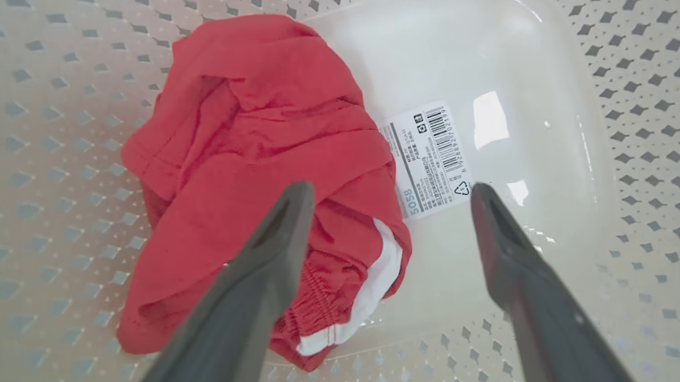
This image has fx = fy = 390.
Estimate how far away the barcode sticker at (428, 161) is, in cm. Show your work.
Real span ≈ 6.9 cm
Edges: (415, 109), (440, 210)
Span in pixels = √((440 - 415)² + (210 - 109)²) = 104 px
Depth = focal length · real span / span in pixels = 390 · 6.9 / 104 = 25.9 cm
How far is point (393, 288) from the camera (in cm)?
20.8
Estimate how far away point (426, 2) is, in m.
0.25
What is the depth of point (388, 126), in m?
0.26
